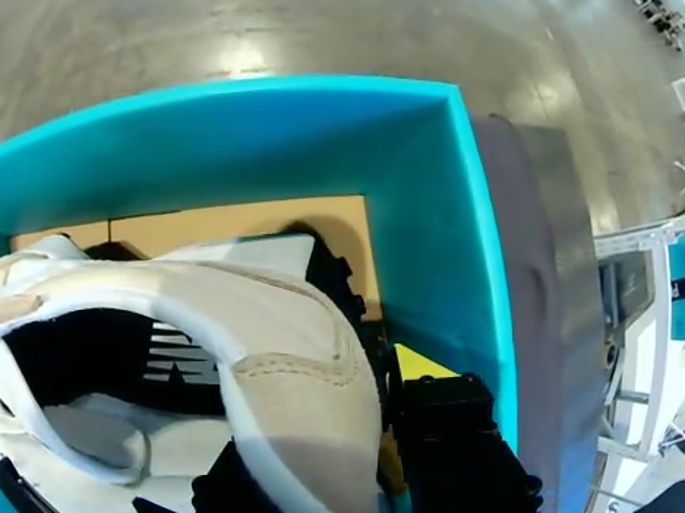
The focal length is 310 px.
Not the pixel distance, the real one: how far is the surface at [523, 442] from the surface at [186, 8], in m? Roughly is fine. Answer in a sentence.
The actual distance between the surface at [523, 442] and the surface at [186, 8] is close to 1.86 m.

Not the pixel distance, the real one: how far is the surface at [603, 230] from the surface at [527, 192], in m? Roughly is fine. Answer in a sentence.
The actual distance between the surface at [603, 230] and the surface at [527, 192] is close to 1.87 m.

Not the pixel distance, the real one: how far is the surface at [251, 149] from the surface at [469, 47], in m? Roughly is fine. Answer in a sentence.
The actual distance between the surface at [251, 149] and the surface at [469, 47] is close to 1.79 m.

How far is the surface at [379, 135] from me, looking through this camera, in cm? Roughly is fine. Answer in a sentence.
From the viewpoint of this photo, the surface at [379, 135] is 14 cm away.

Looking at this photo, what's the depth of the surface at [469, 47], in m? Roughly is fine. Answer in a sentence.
In this image, the depth of the surface at [469, 47] is roughly 1.32 m.

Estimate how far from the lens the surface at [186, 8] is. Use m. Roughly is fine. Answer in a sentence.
Seen from the camera, the surface at [186, 8] lies at a depth of 0.98 m.

